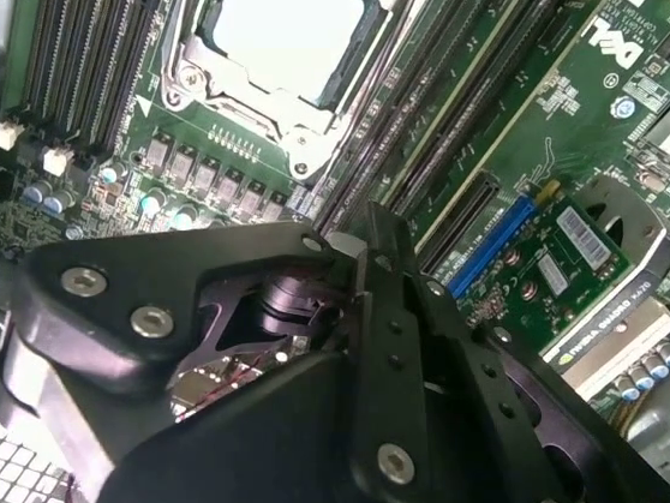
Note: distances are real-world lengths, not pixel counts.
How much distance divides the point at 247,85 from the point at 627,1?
13.4 cm

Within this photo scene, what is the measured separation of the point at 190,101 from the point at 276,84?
0.04 m

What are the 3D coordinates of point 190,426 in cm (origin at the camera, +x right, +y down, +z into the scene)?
(-2.0, 2.4, 6.5)

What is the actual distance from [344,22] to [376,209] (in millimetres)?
65

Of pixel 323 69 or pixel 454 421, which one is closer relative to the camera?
pixel 454 421

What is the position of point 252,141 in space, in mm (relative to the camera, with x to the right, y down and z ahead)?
(-33, -44, 192)

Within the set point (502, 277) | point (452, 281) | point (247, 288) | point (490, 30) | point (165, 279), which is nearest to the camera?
point (165, 279)

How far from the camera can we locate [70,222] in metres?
0.22

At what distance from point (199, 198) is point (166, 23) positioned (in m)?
0.07

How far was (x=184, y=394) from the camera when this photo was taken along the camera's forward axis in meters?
0.22

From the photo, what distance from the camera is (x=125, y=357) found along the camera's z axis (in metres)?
0.07

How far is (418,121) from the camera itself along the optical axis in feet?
0.59

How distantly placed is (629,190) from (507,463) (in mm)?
111

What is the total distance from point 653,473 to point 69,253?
11.7 centimetres

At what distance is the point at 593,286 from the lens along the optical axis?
0.14m

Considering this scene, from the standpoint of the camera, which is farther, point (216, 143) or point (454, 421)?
point (216, 143)

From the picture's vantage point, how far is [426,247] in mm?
209

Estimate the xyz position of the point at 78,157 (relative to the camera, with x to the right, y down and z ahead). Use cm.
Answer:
(-10.1, -3.7, 18.9)

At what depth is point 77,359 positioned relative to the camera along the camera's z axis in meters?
0.07

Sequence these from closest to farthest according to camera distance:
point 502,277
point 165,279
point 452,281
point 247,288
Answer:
point 165,279 → point 247,288 → point 502,277 → point 452,281

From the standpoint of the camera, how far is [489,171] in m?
0.19

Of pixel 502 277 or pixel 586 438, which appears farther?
pixel 502 277

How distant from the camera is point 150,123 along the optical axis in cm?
19.3
